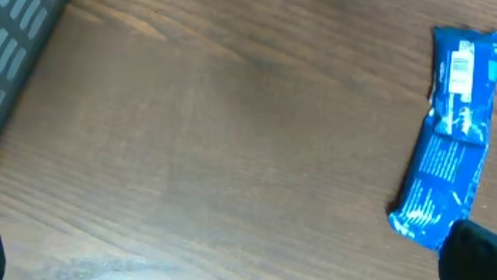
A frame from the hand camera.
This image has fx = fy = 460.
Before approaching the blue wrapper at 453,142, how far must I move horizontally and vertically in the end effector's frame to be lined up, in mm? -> You'd move 192 millimeters right and 138 millimeters down.
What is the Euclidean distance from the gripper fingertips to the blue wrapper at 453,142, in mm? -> Looks like 340 millimeters.
